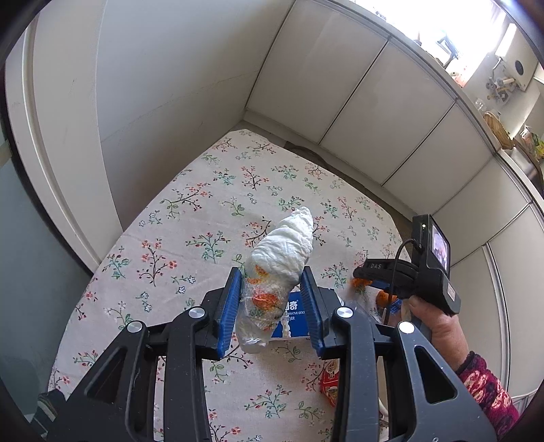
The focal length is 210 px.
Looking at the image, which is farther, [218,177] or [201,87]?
[201,87]

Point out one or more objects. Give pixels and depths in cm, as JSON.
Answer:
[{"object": "red packet", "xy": [330, 384], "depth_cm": 19.8}, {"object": "floral tablecloth", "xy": [190, 218], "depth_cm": 27.4}]

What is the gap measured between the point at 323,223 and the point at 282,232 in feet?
0.832

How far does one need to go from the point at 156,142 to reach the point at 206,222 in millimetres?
283

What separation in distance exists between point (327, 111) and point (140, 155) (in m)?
0.767

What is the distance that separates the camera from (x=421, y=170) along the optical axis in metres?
0.839

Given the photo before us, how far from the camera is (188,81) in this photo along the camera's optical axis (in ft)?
1.230

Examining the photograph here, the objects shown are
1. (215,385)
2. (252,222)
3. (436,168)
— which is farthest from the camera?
(436,168)

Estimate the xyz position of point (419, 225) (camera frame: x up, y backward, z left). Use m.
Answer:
(-0.004, -0.218, -0.185)

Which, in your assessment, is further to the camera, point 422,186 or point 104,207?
point 422,186

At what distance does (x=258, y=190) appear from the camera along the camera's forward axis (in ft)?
1.145

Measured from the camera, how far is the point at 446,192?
849mm

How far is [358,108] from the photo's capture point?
2.471ft

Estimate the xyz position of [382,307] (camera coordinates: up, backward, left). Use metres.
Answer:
(-0.152, -0.314, -0.197)

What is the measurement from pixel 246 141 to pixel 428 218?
0.372 meters

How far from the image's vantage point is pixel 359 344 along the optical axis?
5.6 centimetres

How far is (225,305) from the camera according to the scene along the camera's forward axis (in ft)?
0.270

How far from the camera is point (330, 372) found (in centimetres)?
21.7
